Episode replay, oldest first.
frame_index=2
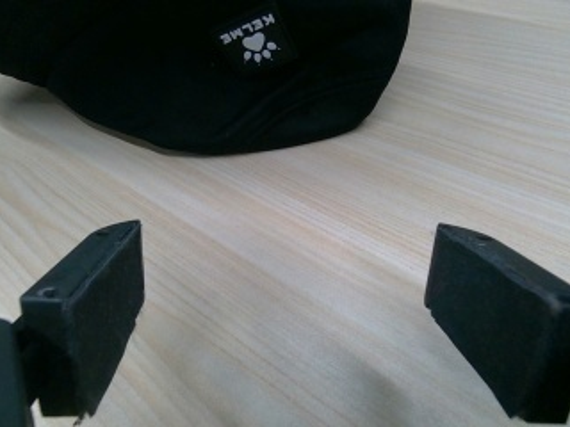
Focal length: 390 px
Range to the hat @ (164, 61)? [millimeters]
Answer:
Around 177 mm
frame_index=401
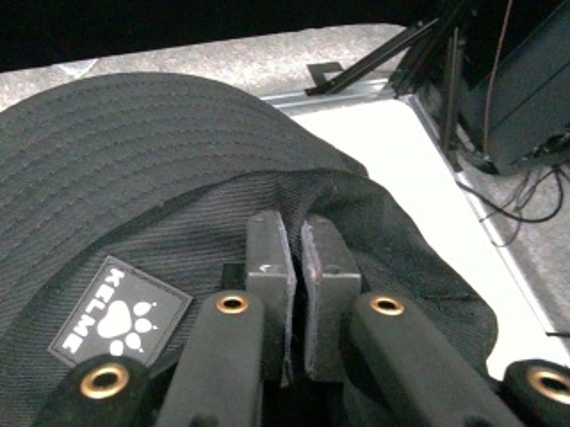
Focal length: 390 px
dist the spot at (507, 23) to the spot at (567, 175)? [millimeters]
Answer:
Around 637 mm
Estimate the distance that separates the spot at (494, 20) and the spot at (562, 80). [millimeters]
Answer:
Around 253 mm
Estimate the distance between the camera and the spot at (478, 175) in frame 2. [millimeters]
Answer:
Around 191 mm
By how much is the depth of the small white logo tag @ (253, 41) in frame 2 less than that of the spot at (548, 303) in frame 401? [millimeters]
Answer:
1051 mm
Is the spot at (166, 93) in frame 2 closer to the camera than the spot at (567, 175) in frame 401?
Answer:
Yes
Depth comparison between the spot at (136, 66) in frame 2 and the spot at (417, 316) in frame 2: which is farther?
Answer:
The spot at (136, 66) in frame 2
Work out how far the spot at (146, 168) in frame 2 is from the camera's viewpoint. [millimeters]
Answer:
Around 184 mm
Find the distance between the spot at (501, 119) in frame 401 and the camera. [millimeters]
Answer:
Around 1244 mm
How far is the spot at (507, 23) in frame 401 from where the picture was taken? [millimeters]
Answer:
Around 1144 mm
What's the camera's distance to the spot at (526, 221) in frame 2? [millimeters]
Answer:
Around 171 mm
